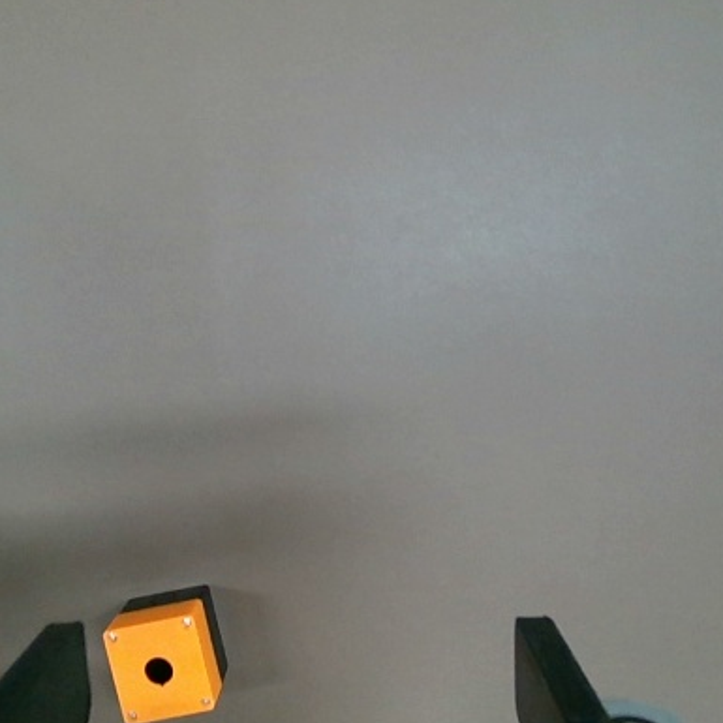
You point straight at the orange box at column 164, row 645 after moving 12.7 cm left and 19.5 cm down.
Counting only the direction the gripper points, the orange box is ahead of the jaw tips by 36.7 cm.
